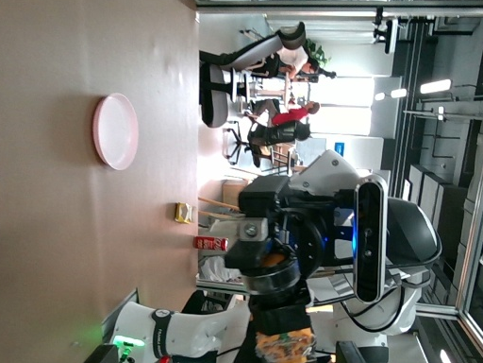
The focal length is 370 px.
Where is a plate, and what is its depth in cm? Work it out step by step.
Location: (114, 121)
Edges: (116, 94), (116, 168)
Size in the image = 168 - 94 = 74 px
Real size ≈ 17.8 cm
Distance from the camera = focal length · real size / size in the image = 370 · 17.8 / 74 = 89.0 cm
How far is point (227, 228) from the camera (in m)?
0.317
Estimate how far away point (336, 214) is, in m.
0.327
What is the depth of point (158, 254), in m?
1.231
